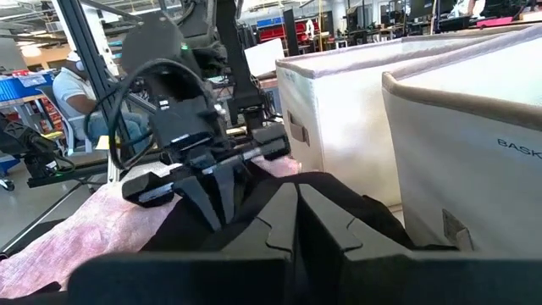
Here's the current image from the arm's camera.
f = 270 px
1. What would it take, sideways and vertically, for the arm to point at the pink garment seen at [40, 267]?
left 0.32 meters, down 0.21 meters
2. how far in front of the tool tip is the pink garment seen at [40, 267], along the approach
approx. 0.19 meters
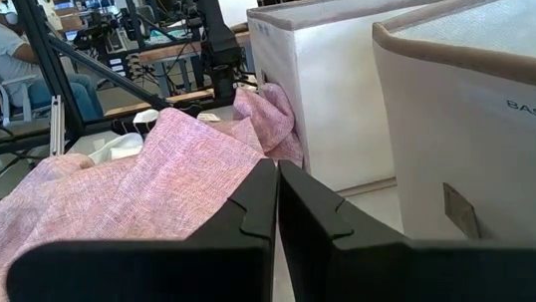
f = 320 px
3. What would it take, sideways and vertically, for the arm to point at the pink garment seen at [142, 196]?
left 0.10 meters, down 0.10 meters
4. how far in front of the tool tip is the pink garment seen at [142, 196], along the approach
approx. 0.14 meters
